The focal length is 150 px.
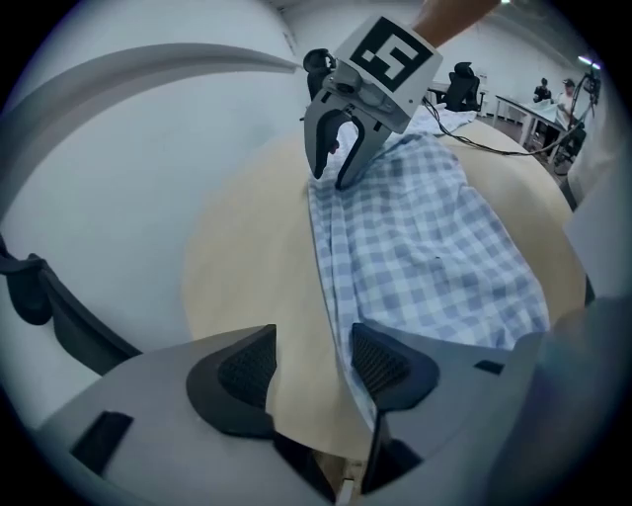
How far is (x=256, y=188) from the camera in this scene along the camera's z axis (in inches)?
12.75

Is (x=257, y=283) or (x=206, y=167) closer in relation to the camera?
(x=257, y=283)

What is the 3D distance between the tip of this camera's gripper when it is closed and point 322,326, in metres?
0.017

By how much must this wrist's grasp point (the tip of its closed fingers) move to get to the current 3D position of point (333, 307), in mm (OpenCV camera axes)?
(5, -4, 15)

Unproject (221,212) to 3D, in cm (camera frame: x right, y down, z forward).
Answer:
(-24.1, -9.7, 33.1)

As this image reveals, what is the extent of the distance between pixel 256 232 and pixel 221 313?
13.0cm

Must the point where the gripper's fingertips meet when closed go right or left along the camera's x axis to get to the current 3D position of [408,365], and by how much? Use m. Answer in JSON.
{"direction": "right", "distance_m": 0.028}

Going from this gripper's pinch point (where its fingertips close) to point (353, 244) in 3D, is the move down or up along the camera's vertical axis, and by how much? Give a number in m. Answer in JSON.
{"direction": "up", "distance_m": 0.061}

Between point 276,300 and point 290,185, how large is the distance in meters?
0.213

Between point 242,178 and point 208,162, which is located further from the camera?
point 208,162

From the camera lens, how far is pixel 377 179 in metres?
0.196

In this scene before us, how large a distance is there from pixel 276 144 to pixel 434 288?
653 mm

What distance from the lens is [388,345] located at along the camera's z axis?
62mm

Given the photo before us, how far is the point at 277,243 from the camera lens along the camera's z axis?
0.646ft

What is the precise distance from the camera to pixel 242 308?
0.163 metres

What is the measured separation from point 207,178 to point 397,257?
91.0 cm

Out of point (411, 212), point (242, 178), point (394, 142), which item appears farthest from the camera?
point (242, 178)

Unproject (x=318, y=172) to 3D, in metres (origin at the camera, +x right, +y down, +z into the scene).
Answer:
(0.000, -0.111, 0.194)

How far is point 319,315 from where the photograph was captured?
128mm

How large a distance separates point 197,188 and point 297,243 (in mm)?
765

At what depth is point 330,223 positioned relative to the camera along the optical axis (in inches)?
7.01

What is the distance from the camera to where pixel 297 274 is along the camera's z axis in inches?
6.33

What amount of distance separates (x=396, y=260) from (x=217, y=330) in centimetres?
22.6

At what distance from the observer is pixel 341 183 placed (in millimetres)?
193

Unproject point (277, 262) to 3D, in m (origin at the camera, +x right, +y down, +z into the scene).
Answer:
(-0.049, 0.013, 0.180)

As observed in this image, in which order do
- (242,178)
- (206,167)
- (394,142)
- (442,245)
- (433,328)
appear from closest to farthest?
1. (433,328)
2. (442,245)
3. (394,142)
4. (242,178)
5. (206,167)

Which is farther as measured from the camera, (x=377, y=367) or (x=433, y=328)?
(x=433, y=328)
